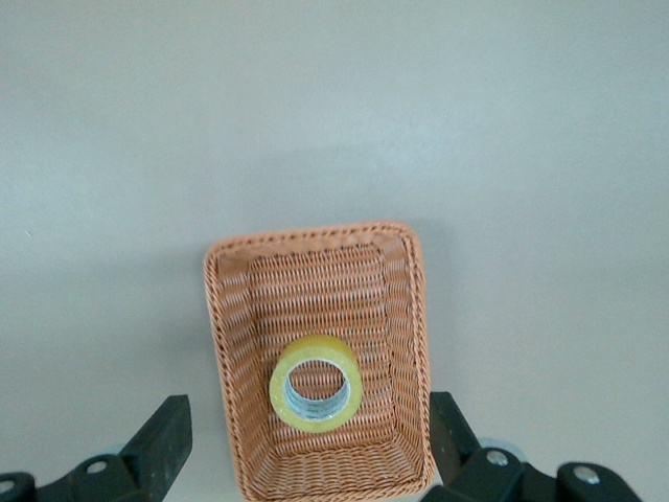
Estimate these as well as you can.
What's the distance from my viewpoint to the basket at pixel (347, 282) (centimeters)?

It's about 51.0 centimeters away.

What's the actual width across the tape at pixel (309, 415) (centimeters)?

The tape at pixel (309, 415): about 10.9 centimeters.

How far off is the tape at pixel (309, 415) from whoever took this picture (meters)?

It's about 0.500 meters away.

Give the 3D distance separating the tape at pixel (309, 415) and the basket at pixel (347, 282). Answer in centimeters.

I get 17.1 centimeters.

